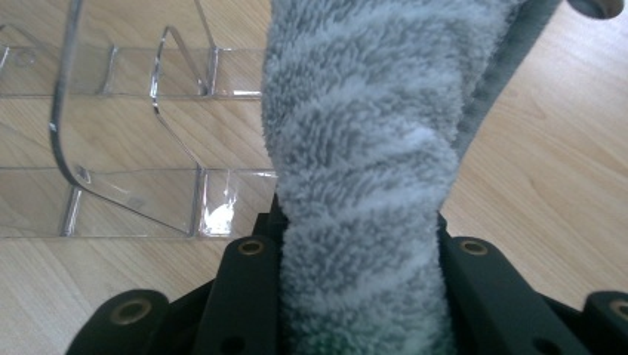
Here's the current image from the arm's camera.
The spot at pixel (402, 126) is at a depth of 63 millimetres.
Looking at the spot at pixel (483, 219) and the spot at pixel (222, 37), what sits nearer the lens is the spot at pixel (483, 219).
The vector from the divider near (178, 96) to the spot at pixel (222, 37) has a length of 60 millimetres.
The distance between the lens and the divider near (178, 96) is 232 millimetres.
For the spot at pixel (85, 340) versus the spot at pixel (588, 275), closer to the camera is the spot at pixel (85, 340).
Straight-line distance, the spot at pixel (402, 126) to the spot at pixel (430, 18): 21 millimetres.
The vector from the spot at pixel (588, 275) to the spot at pixel (85, 340) has a length of 259 millimetres.
The spot at pixel (311, 65) lies at a distance from the spot at pixel (483, 219) of about 189 millimetres.
